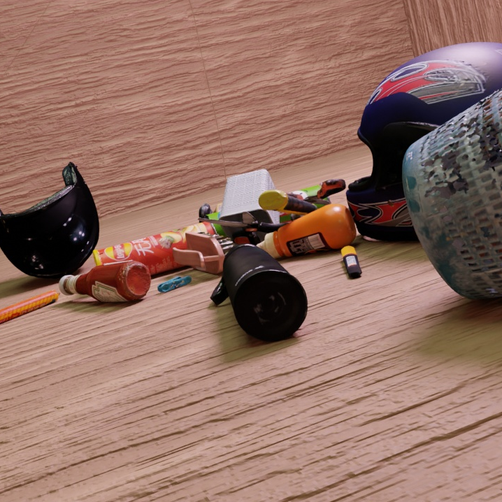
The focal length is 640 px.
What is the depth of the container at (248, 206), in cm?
115.3
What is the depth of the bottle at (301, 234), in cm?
95.8
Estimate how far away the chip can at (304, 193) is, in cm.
124.4
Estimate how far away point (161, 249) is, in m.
1.08
